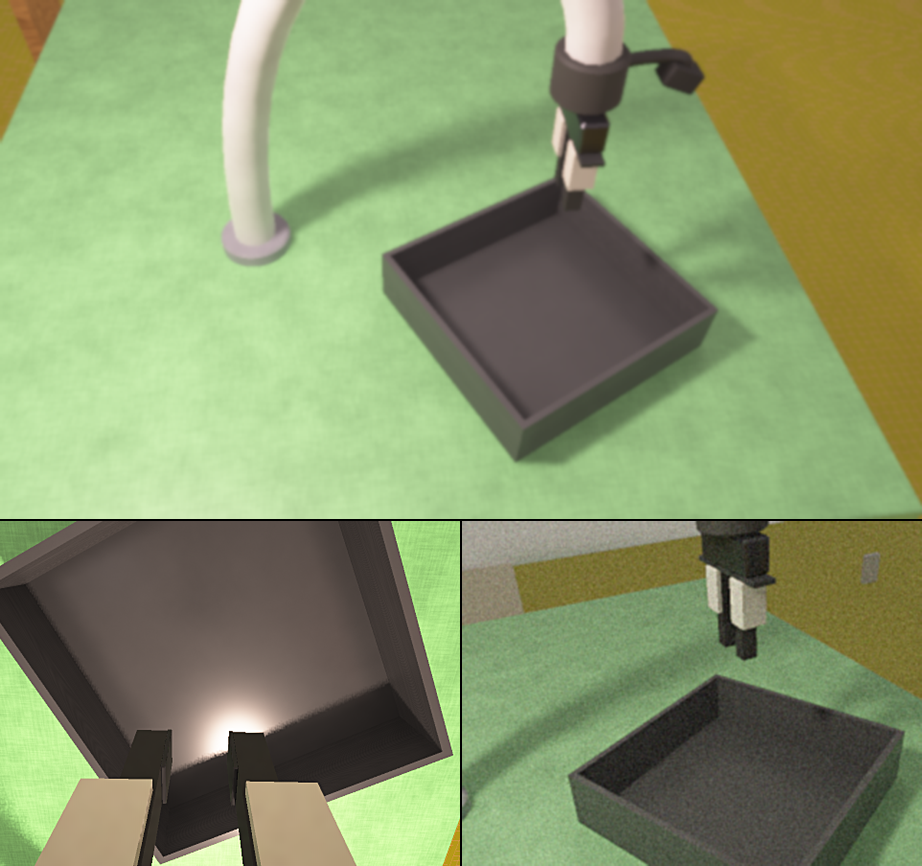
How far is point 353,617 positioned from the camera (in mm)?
338

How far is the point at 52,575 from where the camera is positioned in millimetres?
304

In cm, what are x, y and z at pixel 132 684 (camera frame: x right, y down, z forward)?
(-9.8, -0.9, 34.6)

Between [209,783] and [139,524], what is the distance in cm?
26.9

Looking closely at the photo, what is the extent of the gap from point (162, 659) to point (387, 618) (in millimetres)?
199

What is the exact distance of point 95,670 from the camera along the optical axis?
0.338m

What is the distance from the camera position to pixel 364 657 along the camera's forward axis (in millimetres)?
353

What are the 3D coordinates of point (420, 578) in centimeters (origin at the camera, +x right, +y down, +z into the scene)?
(17.0, -10.3, 33.2)

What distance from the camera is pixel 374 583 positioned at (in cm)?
29.4

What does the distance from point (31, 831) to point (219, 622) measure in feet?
1.108

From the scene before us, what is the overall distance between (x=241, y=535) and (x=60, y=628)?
0.185 m

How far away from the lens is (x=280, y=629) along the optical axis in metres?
0.337

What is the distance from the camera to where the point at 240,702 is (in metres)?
0.361

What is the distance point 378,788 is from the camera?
415mm

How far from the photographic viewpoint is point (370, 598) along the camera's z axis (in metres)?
0.315

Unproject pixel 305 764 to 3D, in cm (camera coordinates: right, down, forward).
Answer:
(7.7, 7.4, 37.3)
